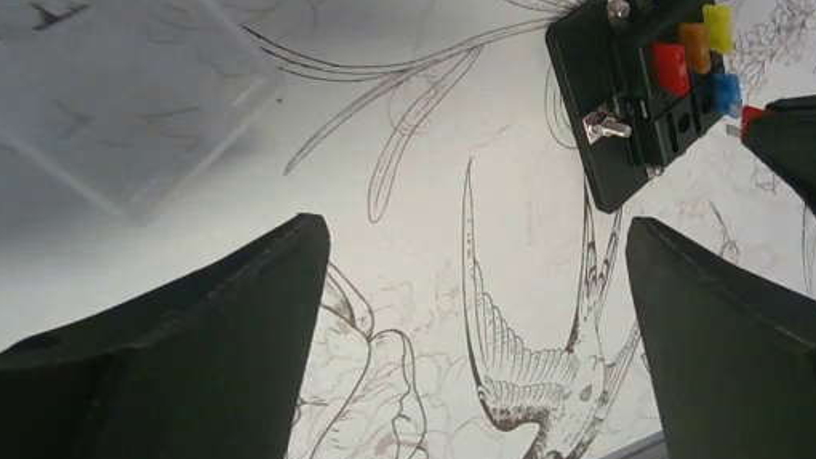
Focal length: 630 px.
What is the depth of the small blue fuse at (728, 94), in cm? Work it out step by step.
True size ≈ 1.6 cm
Endpoints: (728, 74), (728, 114)
Apparent size = 114 - 74 = 40 px
Distance from the camera = focal length * true size / apparent size = 630 * 1.6 / 40 = 25.2 cm
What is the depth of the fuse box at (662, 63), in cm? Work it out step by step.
True size ≈ 7.2 cm
Endpoints: (572, 124), (730, 19)
Apparent size = sqrt((730 - 572)^2 + (124 - 19)^2) = 190 px
Distance from the camera = focal length * true size / apparent size = 630 * 7.2 / 190 = 23.9 cm
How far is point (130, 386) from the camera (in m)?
0.068
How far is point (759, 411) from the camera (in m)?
0.079
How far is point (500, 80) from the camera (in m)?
0.214
